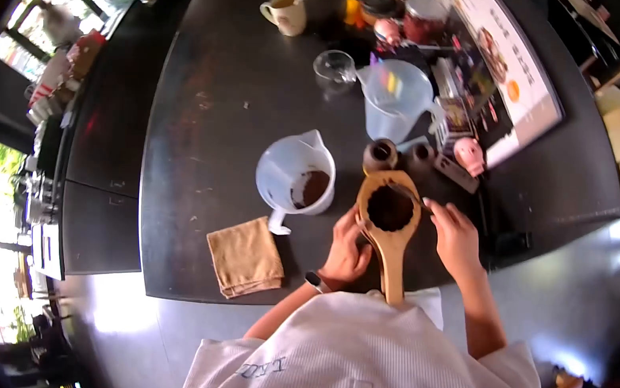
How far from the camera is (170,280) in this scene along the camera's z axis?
1.738ft

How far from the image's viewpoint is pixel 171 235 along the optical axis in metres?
0.542

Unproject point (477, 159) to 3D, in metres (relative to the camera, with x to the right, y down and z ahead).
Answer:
(0.312, -0.066, 0.377)

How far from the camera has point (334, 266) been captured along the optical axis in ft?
1.392

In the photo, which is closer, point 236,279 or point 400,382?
point 400,382

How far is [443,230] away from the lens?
31.5 centimetres

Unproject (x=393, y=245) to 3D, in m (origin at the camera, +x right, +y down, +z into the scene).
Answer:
(0.129, 0.081, 0.360)

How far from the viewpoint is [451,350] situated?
215mm

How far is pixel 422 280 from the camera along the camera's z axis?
543 millimetres

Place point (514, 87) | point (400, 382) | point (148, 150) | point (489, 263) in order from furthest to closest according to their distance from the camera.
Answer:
point (148, 150) > point (489, 263) > point (514, 87) > point (400, 382)

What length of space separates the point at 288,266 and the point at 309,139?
263 millimetres

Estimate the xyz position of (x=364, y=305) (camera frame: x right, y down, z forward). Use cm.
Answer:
(8.2, 17.4, 34.7)

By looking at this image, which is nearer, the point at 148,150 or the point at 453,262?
the point at 453,262

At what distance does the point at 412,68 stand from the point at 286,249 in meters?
0.423

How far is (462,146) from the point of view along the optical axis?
1.252 feet

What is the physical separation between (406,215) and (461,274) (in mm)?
132

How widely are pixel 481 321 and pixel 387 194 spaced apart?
26.6 cm

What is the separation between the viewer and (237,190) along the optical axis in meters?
0.568

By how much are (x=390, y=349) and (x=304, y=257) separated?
28.2 cm

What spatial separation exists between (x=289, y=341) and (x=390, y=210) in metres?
0.250

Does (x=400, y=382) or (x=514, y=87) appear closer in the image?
(x=400, y=382)

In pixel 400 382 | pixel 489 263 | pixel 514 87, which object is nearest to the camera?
pixel 400 382

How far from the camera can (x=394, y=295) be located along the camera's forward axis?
0.347 meters
